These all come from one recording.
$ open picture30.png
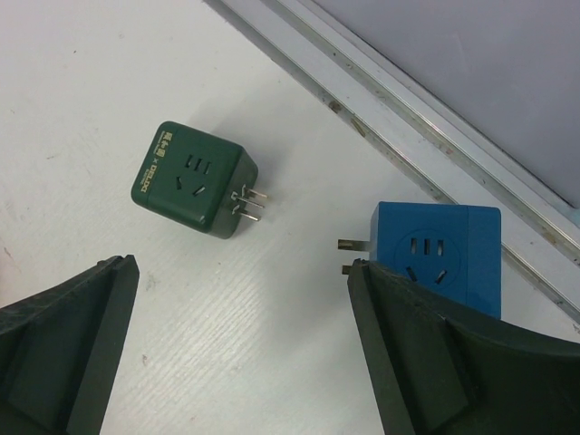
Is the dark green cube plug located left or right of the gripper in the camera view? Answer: left
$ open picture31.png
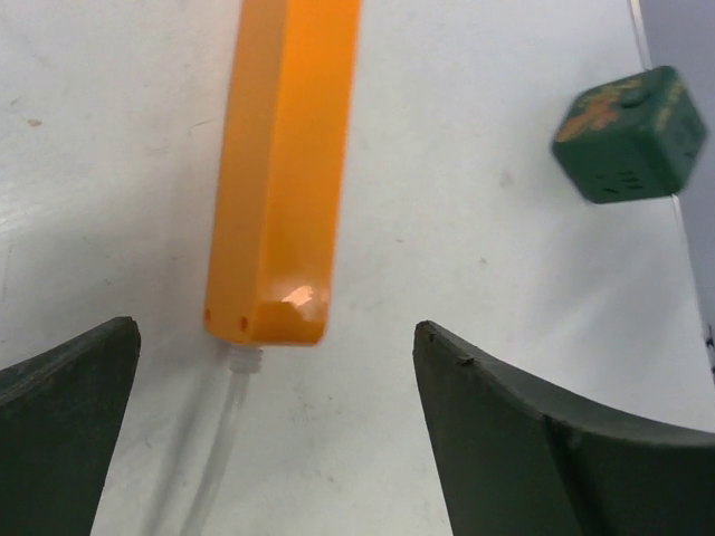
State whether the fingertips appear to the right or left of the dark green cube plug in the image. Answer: left
